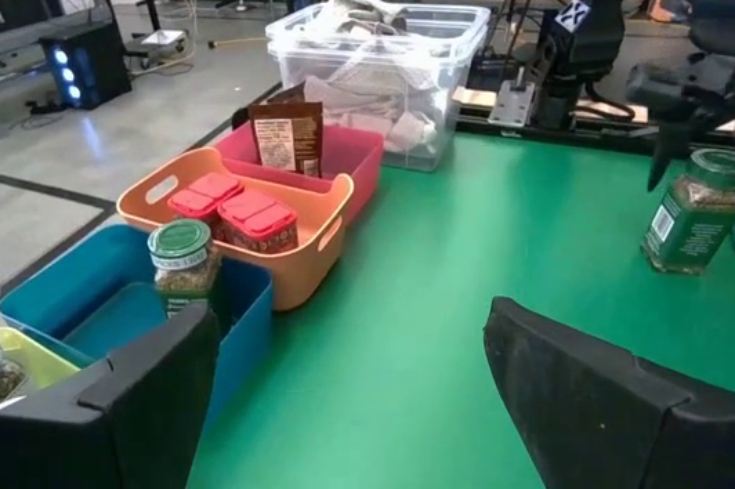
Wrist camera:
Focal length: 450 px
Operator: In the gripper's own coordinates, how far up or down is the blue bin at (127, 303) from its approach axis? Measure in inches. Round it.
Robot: You'd move 6 in down.
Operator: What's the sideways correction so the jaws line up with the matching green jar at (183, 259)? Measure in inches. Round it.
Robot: Roughly 4 in to the left.
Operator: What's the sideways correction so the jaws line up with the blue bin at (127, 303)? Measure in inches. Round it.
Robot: Roughly 8 in to the left.
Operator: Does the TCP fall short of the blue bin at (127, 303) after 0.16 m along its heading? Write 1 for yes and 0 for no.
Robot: 1
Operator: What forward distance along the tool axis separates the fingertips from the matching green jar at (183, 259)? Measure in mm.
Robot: Roughly 202 mm ahead of the tips.
